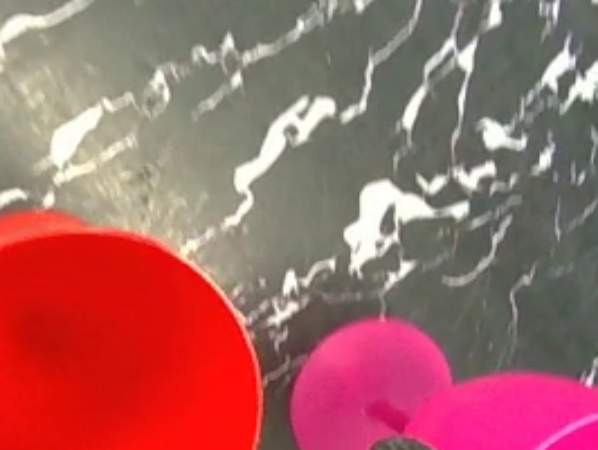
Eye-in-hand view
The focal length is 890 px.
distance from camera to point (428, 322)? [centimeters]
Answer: 39.1
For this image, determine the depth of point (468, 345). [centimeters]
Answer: 39.8
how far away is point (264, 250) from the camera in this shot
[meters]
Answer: 0.367
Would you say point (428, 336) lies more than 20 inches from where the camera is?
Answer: No
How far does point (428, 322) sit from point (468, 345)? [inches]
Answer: 0.9
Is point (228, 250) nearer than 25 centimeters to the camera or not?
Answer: No
